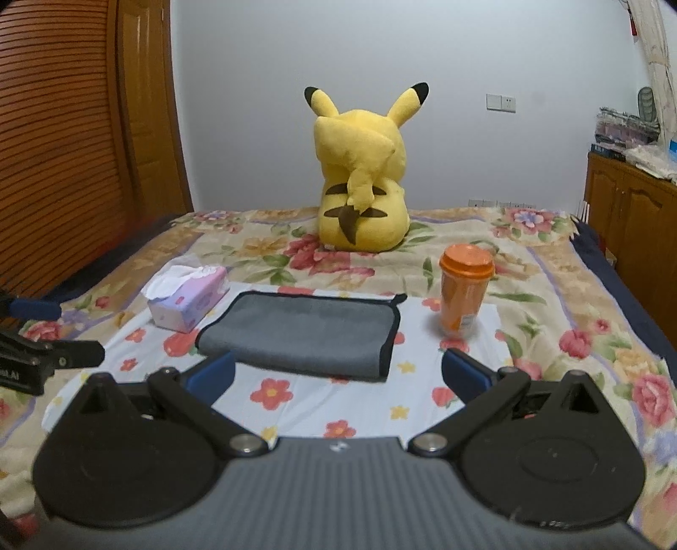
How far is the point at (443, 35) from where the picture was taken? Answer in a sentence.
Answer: The depth is 1.2 metres.
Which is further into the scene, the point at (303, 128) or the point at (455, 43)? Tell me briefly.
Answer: Probably the point at (303, 128).
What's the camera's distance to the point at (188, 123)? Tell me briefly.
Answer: Estimated at 1.7 metres.
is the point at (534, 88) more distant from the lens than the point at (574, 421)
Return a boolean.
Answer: true
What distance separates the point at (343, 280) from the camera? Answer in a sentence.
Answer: Its depth is about 0.7 metres.
